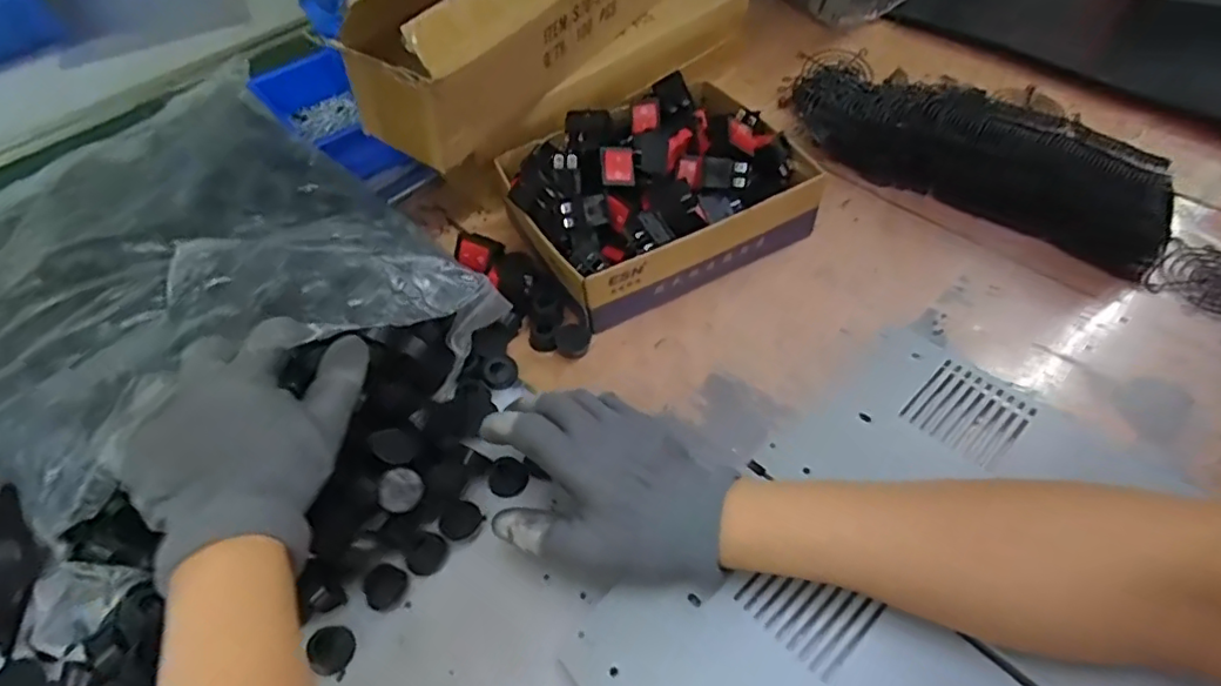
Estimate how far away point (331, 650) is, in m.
0.359
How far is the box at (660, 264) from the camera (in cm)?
52.2
